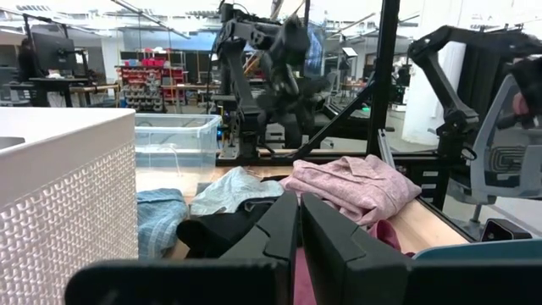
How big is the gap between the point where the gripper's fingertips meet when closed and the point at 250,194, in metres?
0.37

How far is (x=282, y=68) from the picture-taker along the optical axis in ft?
1.85

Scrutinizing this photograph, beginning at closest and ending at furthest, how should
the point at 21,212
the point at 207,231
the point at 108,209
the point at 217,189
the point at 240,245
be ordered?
1. the point at 240,245
2. the point at 21,212
3. the point at 108,209
4. the point at 207,231
5. the point at 217,189

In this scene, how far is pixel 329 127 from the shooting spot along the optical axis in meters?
0.83

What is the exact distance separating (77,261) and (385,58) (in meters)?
0.81

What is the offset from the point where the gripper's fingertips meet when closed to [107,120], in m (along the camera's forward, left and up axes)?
(0.085, 0.128, 0.044)

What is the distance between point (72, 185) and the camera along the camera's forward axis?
0.525 feet

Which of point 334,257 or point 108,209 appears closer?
point 334,257

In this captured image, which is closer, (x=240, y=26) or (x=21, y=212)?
(x=21, y=212)

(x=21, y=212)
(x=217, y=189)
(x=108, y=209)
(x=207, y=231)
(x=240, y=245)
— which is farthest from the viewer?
(x=217, y=189)

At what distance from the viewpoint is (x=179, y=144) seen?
1.806 ft

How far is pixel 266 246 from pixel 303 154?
2.559 feet

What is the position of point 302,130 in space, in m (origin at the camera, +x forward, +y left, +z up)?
(0.624, -0.067, 0.059)

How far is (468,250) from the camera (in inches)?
8.54

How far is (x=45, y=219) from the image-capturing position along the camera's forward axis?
140mm

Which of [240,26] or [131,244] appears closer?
[131,244]

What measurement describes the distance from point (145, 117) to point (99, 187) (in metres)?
0.59

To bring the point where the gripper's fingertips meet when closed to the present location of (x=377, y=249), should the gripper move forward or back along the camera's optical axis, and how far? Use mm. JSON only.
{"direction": "back", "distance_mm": 47}

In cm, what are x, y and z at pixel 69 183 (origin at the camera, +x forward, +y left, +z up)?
(15.7, 11.8, -1.6)

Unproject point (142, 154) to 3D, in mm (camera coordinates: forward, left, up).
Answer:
(552, 264, 3)

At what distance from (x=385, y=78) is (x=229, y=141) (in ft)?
1.62

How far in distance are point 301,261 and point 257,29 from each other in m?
0.48

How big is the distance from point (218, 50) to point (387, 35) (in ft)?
1.57

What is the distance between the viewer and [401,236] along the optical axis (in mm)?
485

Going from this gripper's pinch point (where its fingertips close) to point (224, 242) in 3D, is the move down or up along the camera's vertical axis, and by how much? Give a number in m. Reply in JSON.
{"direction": "down", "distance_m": 0.091}

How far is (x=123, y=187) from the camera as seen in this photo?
22.4cm

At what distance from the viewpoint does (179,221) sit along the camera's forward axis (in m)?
0.41
